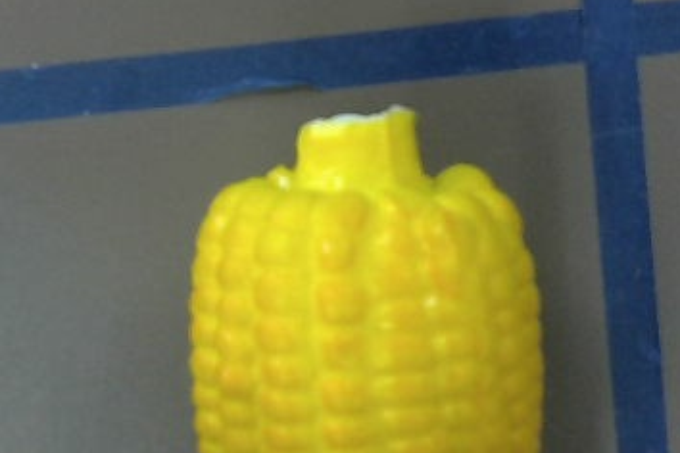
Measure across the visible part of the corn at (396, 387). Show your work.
True span ~ 5.2 cm
Endpoints: (194, 387), (540, 387)
Span in pixels = 540 - 194 = 346 px
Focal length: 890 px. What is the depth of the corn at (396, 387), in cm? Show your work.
Distance from the camera = focal length * true span / span in pixels = 890 * 5.2 / 346 = 13.4 cm
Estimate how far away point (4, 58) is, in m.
0.17
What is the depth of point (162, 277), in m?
0.17
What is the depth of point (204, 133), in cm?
16.6
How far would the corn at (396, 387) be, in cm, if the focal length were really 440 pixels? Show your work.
Distance from the camera = focal length * true span / span in pixels = 440 * 5.2 / 346 = 6.6 cm
